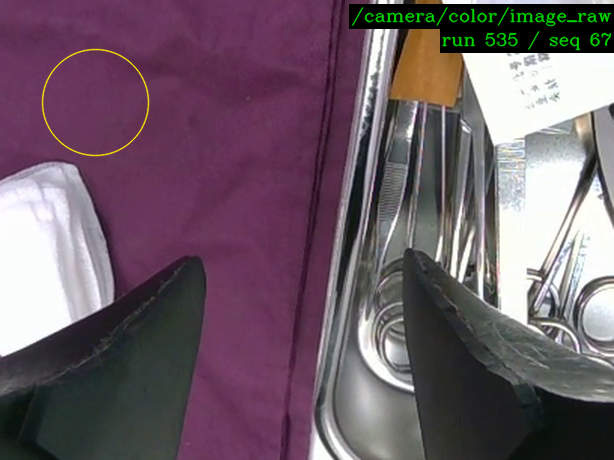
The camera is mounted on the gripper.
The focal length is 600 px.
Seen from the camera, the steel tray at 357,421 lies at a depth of 20 cm.
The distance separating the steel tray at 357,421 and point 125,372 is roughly 13 cm.
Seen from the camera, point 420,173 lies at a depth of 20 cm.
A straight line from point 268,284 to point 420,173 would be 7 cm long.
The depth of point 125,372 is 9 cm.
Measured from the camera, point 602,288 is 20 cm away.
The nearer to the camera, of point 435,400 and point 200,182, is point 435,400.
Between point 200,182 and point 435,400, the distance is 13 cm.
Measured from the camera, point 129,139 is 22 cm away.
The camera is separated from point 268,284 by 23 cm.
